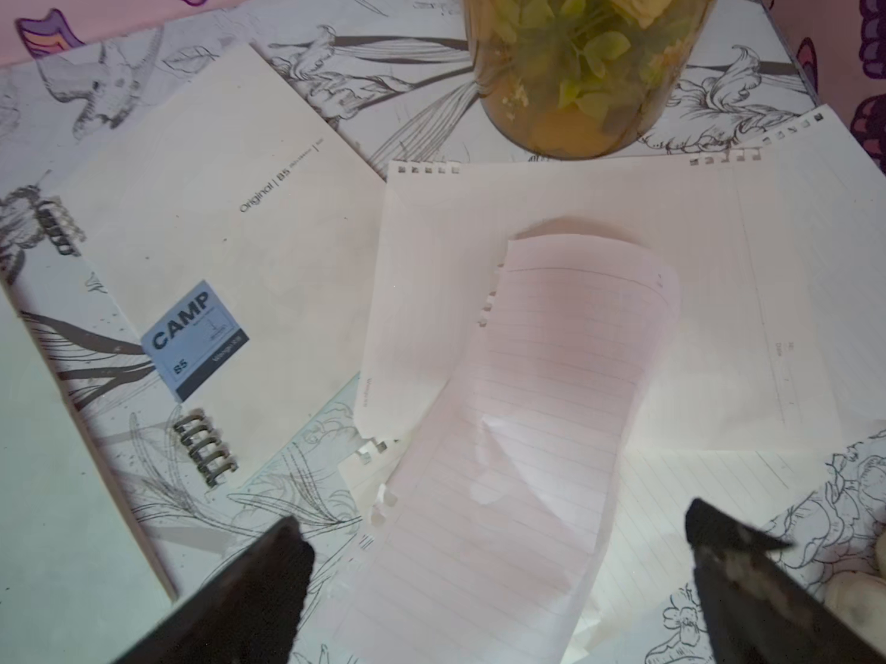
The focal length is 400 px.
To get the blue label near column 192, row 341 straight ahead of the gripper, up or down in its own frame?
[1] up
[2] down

2

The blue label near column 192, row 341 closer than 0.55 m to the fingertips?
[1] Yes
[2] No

1

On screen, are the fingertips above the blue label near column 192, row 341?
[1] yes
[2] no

2

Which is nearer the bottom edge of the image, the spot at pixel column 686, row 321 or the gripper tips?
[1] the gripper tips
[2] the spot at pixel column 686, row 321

1

